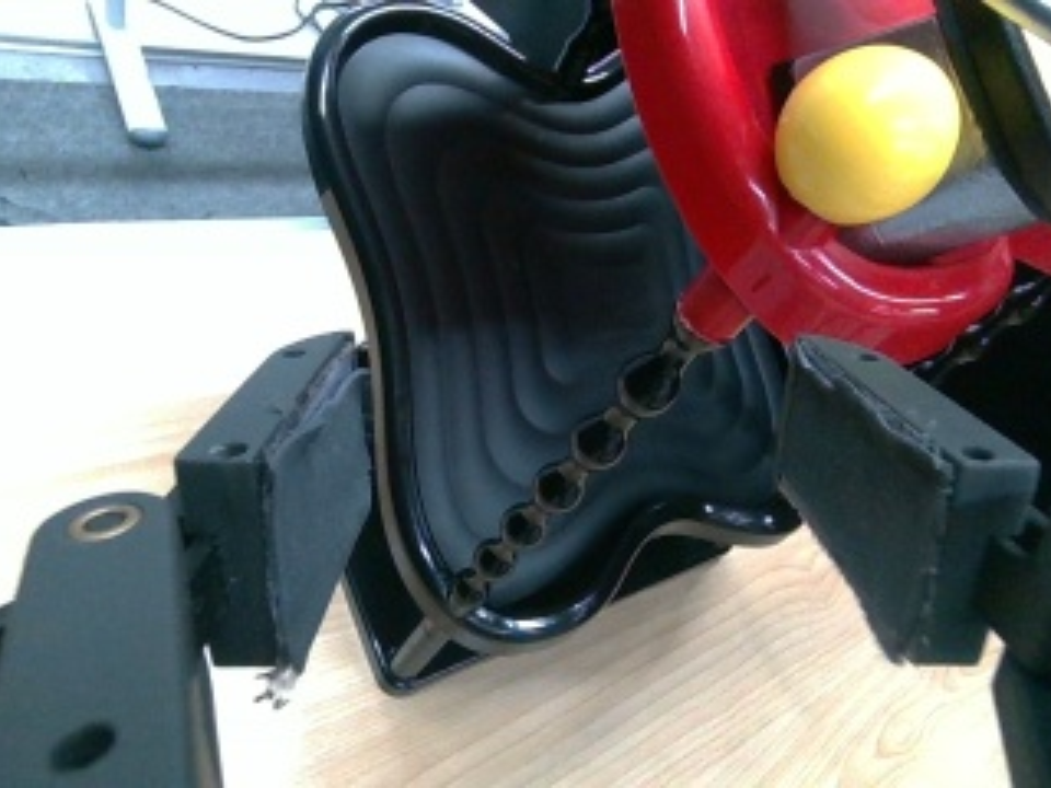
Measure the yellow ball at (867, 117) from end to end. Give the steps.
True size ≈ 3.1 cm
Edges: (867, 47), (867, 221)
Size in pixels = 221 - 47 = 174 px
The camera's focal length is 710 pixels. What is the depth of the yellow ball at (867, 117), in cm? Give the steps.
Depth = focal length × true size / size in pixels = 710 × 3.1 / 174 = 12.6 cm
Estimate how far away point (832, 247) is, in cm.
14.9
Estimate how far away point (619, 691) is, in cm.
41.9
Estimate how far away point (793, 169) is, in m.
0.13
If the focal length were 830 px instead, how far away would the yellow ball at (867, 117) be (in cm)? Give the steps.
Depth = focal length × true size / size in pixels = 830 × 3.1 / 174 = 14.8 cm
